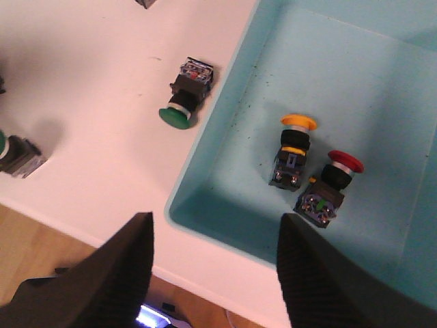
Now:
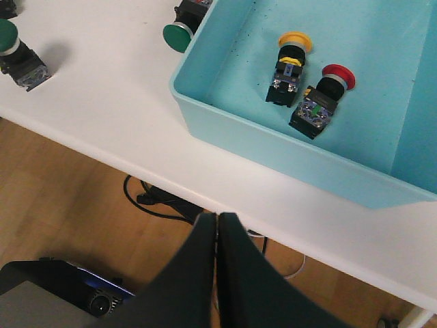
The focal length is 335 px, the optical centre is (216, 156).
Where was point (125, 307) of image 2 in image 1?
on the gripper
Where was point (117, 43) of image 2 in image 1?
[112, 120]
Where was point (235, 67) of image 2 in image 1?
[235, 144]
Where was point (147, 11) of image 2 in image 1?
[143, 81]
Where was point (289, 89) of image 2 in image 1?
[293, 180]
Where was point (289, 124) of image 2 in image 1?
[293, 210]
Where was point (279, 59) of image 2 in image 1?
[282, 147]
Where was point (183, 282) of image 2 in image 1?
on the gripper
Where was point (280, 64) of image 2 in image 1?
[283, 153]
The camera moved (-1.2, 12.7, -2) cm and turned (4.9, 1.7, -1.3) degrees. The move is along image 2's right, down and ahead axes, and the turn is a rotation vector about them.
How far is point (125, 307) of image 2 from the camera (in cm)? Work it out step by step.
In image 1: it moves with the camera, so can't triangulate
Estimated depth ≈ 6.2 cm
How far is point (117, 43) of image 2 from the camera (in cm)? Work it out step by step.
In image 1: (112, 120)
Lens distortion: small
Corrected for the turn = (112, 120) rotated by (-4.9, -1.7, 1.3) degrees = (102, 146)
Shift in y = 146 − 43 = 103 px
Pixels from centre = 146 − 156 = -10 px
Depth = (focal length × move down − pixels from centre × move ahead) ÷ shift = (335 × 12.7 − (-10) × (-2)) ÷ 103 = (4254.5 − 20) ÷ 103 = 4234.5 ÷ 103 = 41.1 cm
